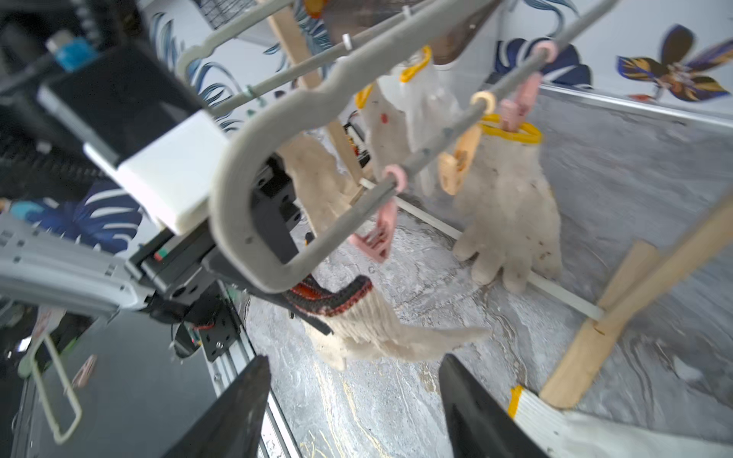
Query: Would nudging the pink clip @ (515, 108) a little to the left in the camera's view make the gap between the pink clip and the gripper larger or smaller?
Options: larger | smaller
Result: smaller
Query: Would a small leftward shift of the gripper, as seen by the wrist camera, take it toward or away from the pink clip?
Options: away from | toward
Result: away from
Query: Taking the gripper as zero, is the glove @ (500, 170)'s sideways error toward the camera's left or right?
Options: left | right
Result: right
